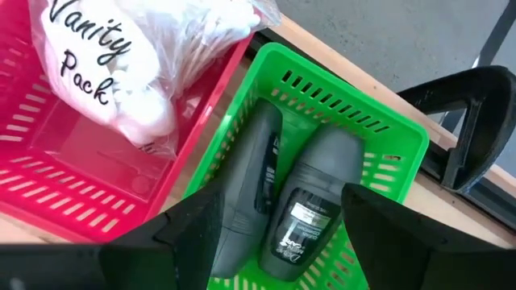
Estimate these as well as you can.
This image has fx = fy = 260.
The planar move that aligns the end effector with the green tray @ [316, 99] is 0.026 m right and 0.025 m up.
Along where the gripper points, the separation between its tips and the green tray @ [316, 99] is 0.070 m.
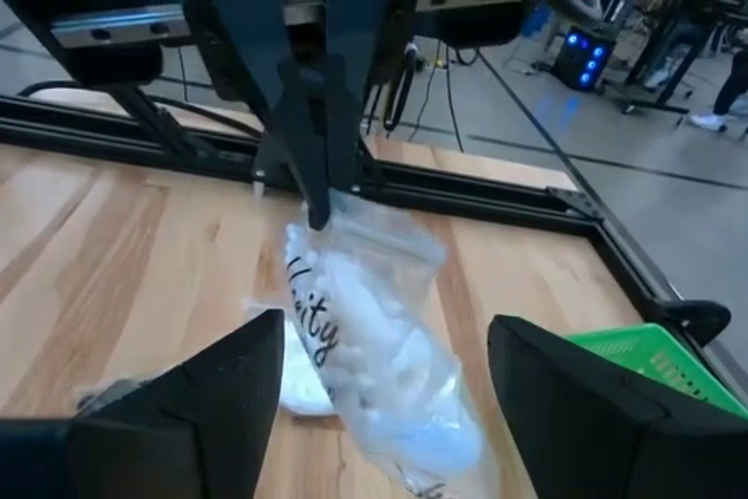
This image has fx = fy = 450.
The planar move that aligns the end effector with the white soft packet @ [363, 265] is 0.004 m left and 0.005 m up.
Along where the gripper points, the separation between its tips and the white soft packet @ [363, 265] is 0.029 m.
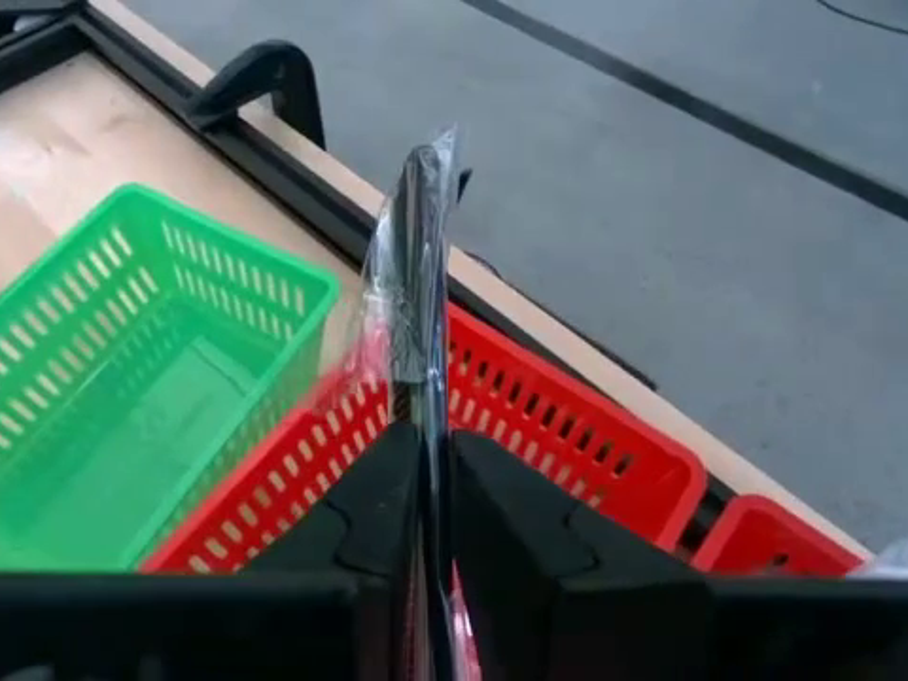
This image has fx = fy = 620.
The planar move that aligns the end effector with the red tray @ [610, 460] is 0.069 m right and 0.054 m down.
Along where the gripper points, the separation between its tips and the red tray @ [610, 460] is 0.084 m.
